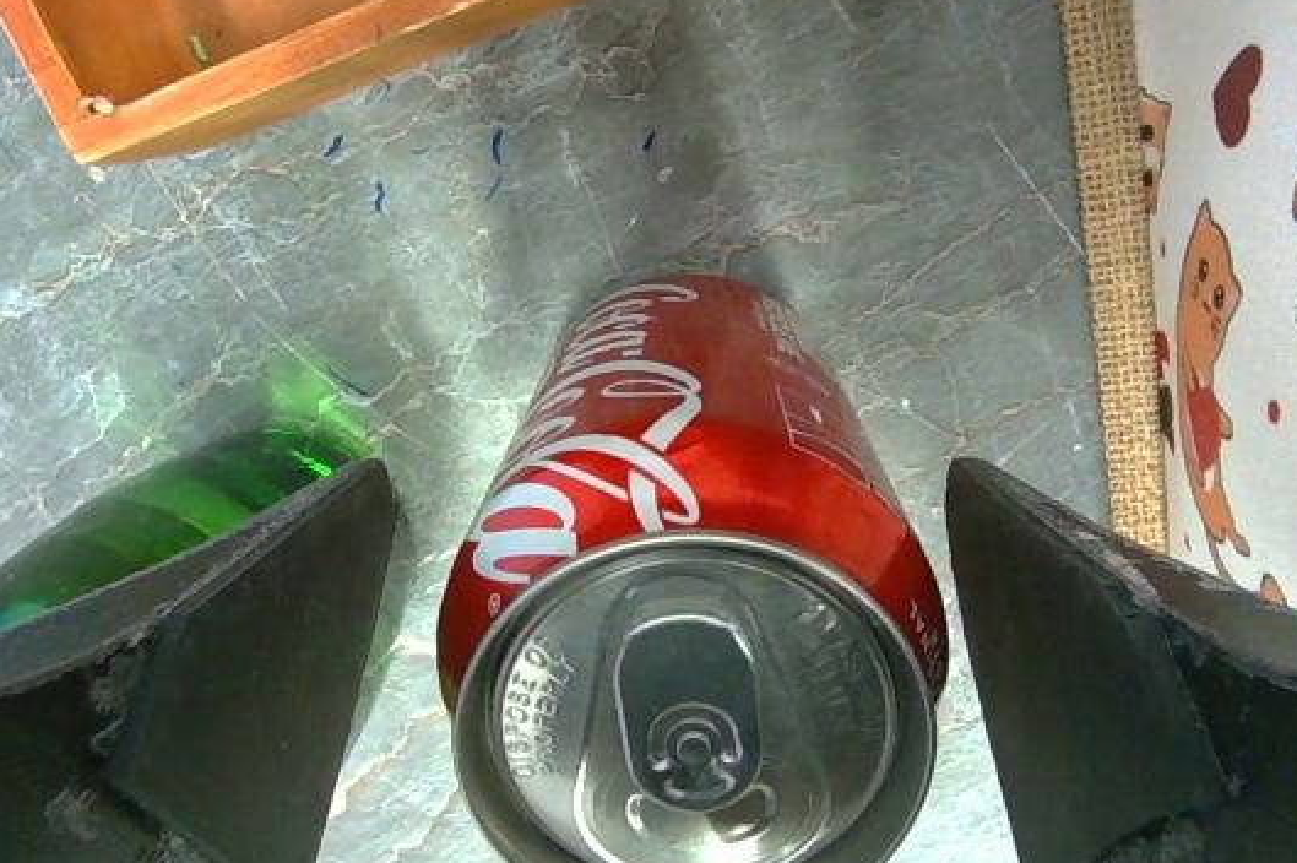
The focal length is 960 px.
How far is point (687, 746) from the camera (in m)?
0.104
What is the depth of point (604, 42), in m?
0.192
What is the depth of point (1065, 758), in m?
0.103
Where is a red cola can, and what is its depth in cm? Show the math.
Pixel: (695, 636)
Edge pixels: (455, 729), (901, 509)
Size in the image = sqrt((901 - 455)^2 + (729 - 509)^2) = 497 px
Real size ≈ 5.7 cm
Distance = focal length * real size / size in the image = 960 * 5.7 / 497 = 11.0 cm
